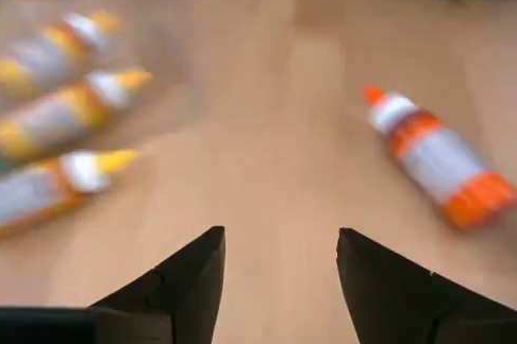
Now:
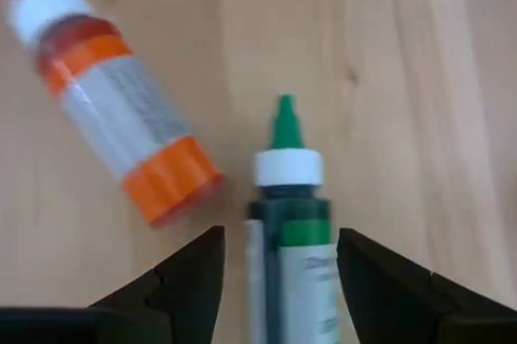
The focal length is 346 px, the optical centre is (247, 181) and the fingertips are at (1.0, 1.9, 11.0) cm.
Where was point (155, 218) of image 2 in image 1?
[472, 221]
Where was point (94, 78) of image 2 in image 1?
[428, 140]
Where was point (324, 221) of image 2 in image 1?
out of view
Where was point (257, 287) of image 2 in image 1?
out of view
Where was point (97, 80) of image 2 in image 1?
[430, 141]
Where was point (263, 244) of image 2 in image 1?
out of view
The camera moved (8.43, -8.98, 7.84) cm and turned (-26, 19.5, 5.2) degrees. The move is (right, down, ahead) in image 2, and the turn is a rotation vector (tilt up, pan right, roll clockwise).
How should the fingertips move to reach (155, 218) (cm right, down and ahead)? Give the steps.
Same point in image 1: (472, 221)
Lens distortion: small
Corrected for the turn = (472, 221) rotated by (26, -19.5, -5.2) degrees = (333, 49)
Shift in x = 333 − 155 = 178 px
Pixels from centre = 333 − 247 = 86 px
Depth = (focal length × move right − pixels from centre × move ahead) ÷ shift = (346 × 8.43 − 86 × 7.84) ÷ 178 = (2916.78 − 674.24) ÷ 178 = 2242.54 ÷ 178 = 12.6 cm
Right of the camera = (x − centre x) × depth ÷ focal length = (155 − 247) × 12.6 ÷ 346 = -3.4 cm
Down from the camera = (y − centre y) × depth ÷ focal length = (218 − 181) × 12.6 ÷ 346 = 1.3 cm
Offset = (right, down, depth) − fingertips = (-3.4, 1.3, 12.6) − (1.0, 1.9, 11.0) = (-4.4, -0.6, 1.6) cm
Is that point where the fingertips would close? no
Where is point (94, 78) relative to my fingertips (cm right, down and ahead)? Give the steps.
Same point in image 1: (428, 140)
Lens distortion: small
Corrected for the turn = (428, 140) rotated by (26, -19.5, -5.2) degrees = (301, -39)
Shift in x = 301 − 94 = 207 px
Pixels from centre = 301 − 247 = 54 px
Depth = (focal length × move right − pixels from centre × move ahead) ÷ shift = (346 × 8.43 − 54 × 7.84) ÷ 207 = (2916.78 − 423.36) ÷ 207 = 2493.42 ÷ 207 = 12.0 cm
Right of the camera = (x − centre x) × depth ÷ focal length = (94 − 247) × 12.0 ÷ 346 = -5.3 cm
Down from the camera = (y − centre y) × depth ÷ focal length = (78 − 181) × 12.0 ÷ 346 = -3.6 cm
Offset = (right, down, depth) − fingertips = (-5.3, -3.6, 12.0) − (1.0, 1.9, 11.0) = (-6.3, -5.5, 1.0) cm
Is that point where the fingertips would close? no
